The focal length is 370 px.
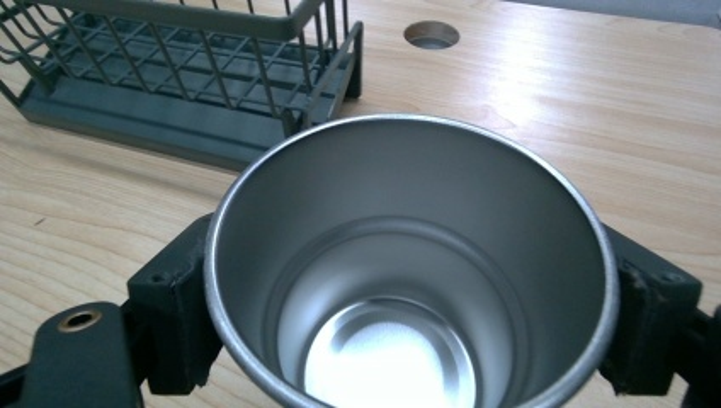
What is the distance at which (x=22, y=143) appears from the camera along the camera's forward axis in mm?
258

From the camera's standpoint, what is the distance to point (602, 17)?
34.1 cm

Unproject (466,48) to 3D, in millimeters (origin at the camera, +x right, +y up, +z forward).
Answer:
(92, 133, 317)

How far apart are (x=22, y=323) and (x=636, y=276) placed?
9.81 inches

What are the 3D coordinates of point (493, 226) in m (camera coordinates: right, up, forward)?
(0.035, -0.006, 0.097)

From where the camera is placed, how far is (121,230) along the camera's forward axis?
0.697 feet

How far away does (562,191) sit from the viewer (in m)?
0.080

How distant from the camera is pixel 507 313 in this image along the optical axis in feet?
0.310

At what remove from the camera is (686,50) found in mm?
307

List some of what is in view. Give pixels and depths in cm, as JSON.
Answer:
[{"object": "shiny metal cup", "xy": [400, 211], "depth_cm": 11.1}, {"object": "basket", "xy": [170, 128], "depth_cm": 23.8}]

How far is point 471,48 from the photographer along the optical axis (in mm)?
316

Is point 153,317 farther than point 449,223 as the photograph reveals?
No

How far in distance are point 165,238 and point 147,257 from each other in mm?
14

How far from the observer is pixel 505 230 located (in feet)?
0.309

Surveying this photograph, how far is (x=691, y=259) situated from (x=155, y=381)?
246mm

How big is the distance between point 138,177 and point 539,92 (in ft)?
0.950

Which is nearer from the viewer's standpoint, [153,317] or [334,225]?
[153,317]

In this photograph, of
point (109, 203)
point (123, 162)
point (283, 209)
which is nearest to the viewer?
point (283, 209)
